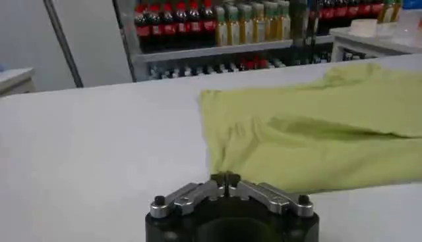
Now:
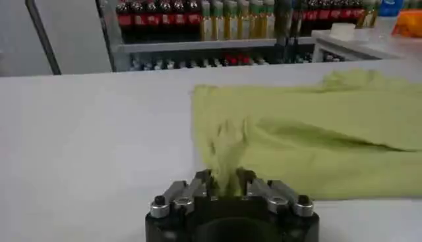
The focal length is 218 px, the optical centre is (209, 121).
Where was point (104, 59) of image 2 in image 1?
[124, 69]
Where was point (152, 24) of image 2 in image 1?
[169, 33]
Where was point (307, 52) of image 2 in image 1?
[325, 51]
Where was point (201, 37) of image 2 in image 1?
[217, 42]
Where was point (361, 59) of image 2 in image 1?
[384, 55]
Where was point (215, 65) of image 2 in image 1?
[232, 69]
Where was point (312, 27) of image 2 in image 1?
[330, 25]
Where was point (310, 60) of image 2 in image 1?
[328, 59]
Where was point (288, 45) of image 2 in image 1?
[305, 45]
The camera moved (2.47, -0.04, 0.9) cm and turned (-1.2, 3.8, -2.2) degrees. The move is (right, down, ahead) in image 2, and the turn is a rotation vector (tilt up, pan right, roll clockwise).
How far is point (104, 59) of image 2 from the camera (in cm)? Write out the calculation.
Same point in image 1: (124, 69)
Lens distortion: small
With the camera's turn undone = (124, 69) rotated by (1.2, -3.8, 2.2) degrees = (109, 59)
Disparity in x = 109 - 104 = 5 px, too small to triangulate
Depth by eye ≈ 174.2 cm
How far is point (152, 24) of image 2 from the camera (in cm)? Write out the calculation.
Same point in image 1: (169, 33)
Lens distortion: small
With the camera's turn undone = (169, 33) rotated by (1.2, -3.8, 2.2) degrees = (157, 25)
Disparity in x = 157 - 152 = 5 px, too small to triangulate
Depth by eye ≈ 112.3 cm
